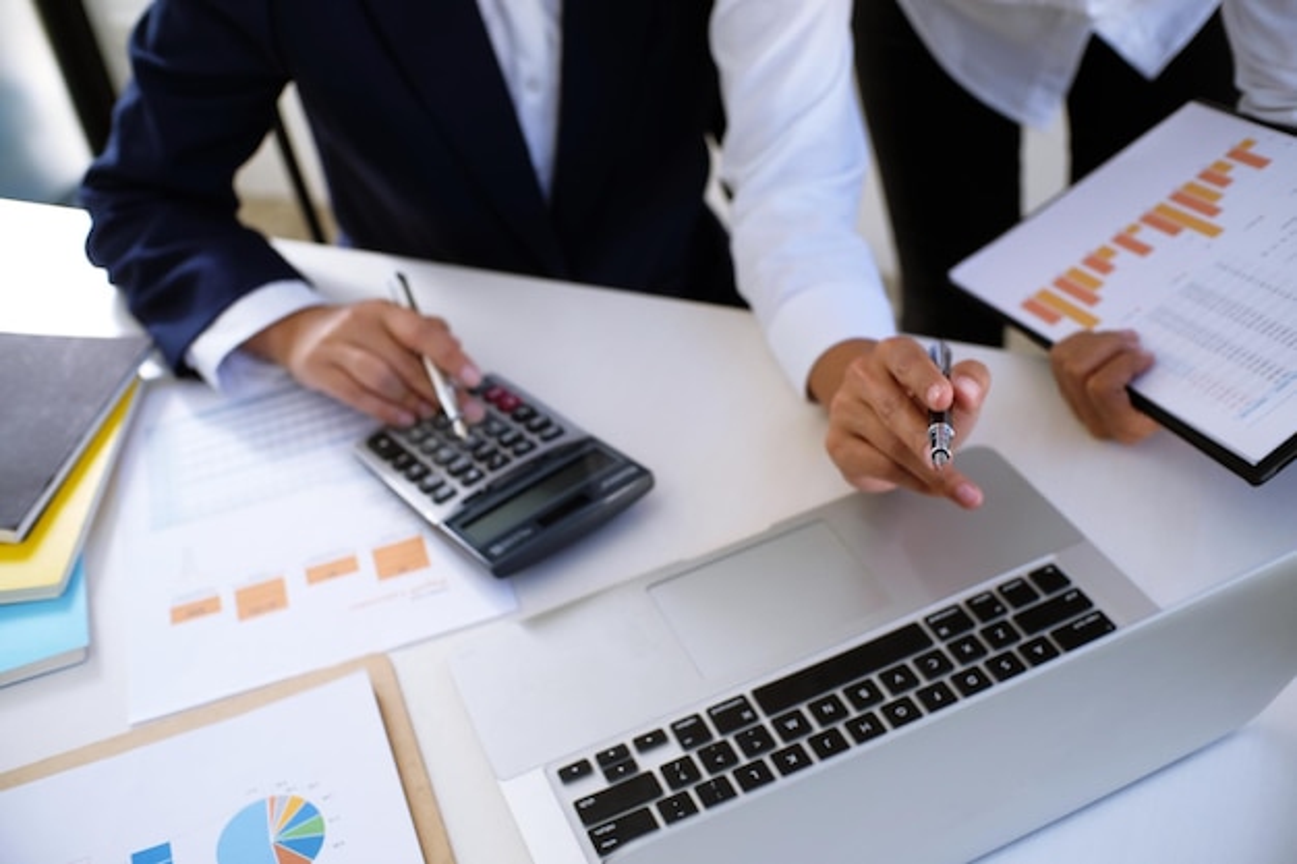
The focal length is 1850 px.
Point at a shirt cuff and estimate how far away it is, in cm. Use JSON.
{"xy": [239, 330], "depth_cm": 113.1}
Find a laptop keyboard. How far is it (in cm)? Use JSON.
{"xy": [825, 709], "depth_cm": 86.0}
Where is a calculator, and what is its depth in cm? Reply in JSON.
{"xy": [506, 477], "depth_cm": 102.0}
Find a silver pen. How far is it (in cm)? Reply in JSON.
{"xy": [427, 365], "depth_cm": 107.8}
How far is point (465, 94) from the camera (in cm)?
119.1
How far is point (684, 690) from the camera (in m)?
0.896
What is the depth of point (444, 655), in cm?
94.4
